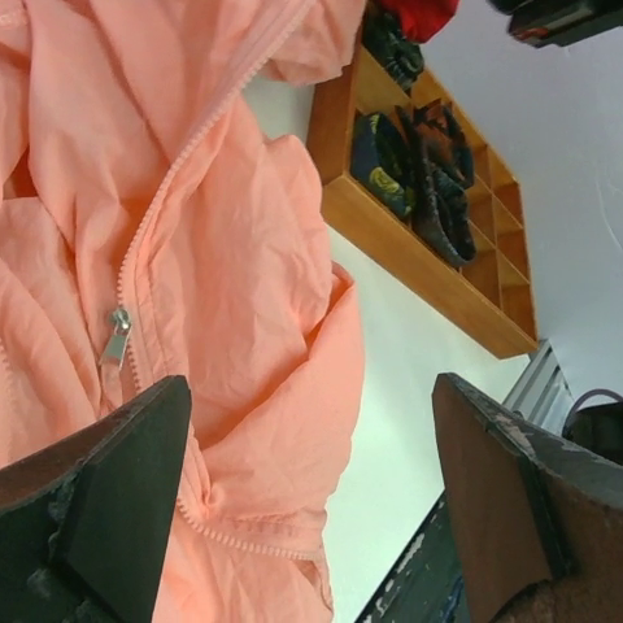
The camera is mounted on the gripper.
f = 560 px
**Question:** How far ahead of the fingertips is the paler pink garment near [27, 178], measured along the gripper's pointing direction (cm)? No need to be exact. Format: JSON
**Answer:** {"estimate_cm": 13}

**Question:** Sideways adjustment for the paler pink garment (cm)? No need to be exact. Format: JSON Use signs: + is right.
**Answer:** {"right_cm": -13}

